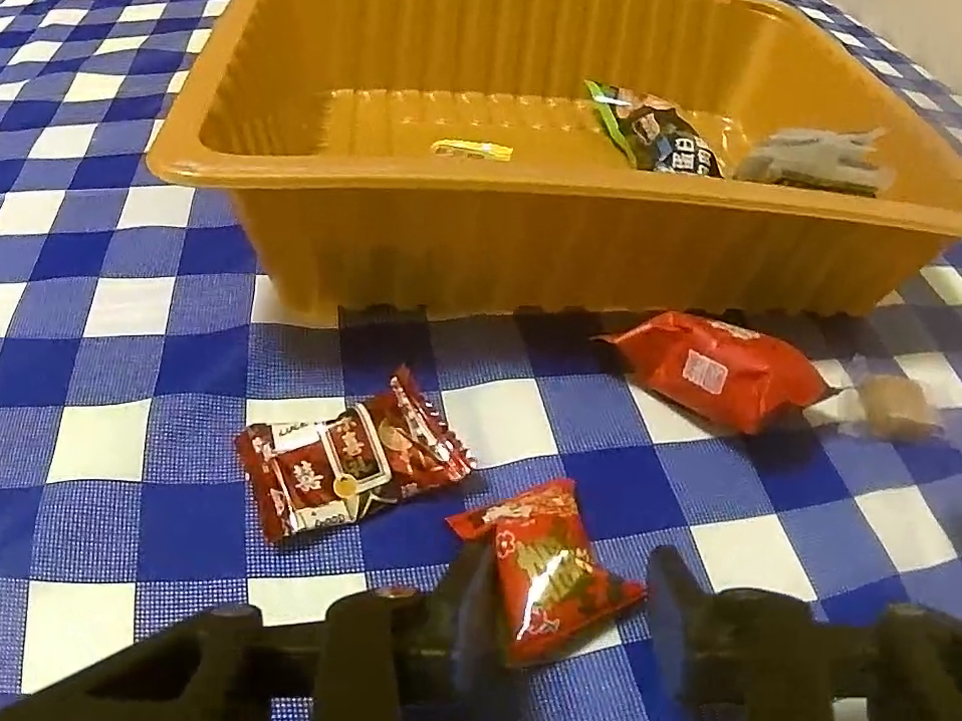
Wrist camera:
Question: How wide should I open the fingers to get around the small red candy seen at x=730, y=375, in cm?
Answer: It's about 2.6 cm across.

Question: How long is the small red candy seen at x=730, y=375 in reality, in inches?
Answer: 2.2 in end to end.

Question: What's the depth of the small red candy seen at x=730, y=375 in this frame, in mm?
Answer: The depth is 199 mm.

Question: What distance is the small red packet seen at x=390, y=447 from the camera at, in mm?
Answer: Somewhere near 175 mm.

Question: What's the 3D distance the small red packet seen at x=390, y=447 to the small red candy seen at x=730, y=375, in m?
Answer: Looks like 0.091 m.

